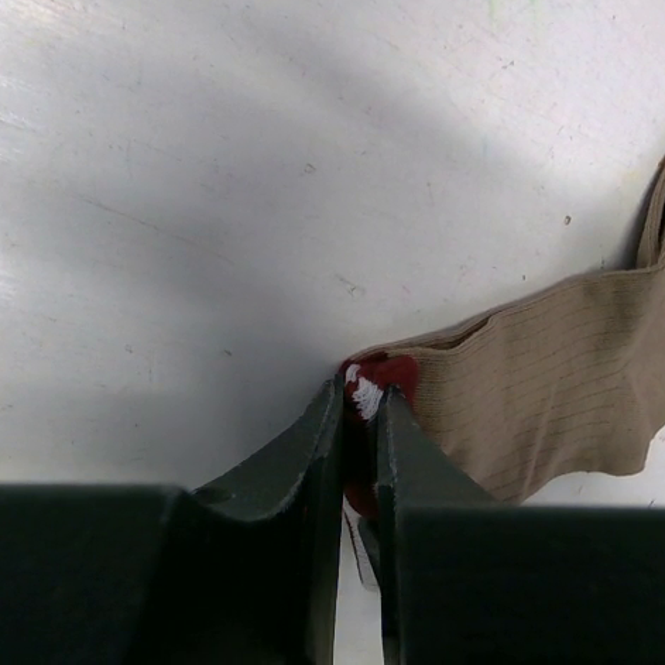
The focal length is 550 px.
Query: Is the fingertip distance to the tan fabric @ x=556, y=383 shorter than 0.038 m? (yes/no)
Result: no
